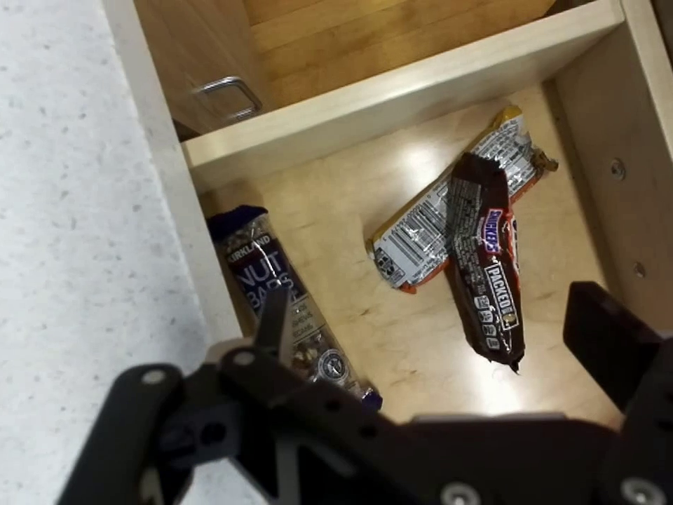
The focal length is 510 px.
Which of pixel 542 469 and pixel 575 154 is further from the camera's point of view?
pixel 575 154

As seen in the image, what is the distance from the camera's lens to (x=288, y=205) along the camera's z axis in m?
0.33

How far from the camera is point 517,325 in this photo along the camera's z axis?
0.29 metres

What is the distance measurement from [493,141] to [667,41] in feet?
0.31

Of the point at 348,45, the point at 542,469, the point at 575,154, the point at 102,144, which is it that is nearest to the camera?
the point at 542,469

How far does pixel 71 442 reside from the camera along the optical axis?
0.18 m

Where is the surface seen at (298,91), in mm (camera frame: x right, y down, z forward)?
(-77, -323, 1022)

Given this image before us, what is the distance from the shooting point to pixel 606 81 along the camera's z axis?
258mm

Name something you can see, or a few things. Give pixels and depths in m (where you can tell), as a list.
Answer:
- blue-and-clear nut bar (279,280)
- orange-and-silver wrapped bar (416,235): 0.299 m

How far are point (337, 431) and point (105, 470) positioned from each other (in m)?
0.04

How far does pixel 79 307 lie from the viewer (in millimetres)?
180

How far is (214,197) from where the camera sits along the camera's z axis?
1.081 feet

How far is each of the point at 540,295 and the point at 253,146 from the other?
0.20m

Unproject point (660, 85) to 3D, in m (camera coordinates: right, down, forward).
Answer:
(0.142, -0.073, 0.225)

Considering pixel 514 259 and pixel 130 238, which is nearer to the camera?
pixel 130 238

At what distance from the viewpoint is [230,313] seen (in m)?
0.20

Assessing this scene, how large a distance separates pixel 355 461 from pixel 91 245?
138 mm

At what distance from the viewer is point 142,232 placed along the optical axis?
0.18 metres
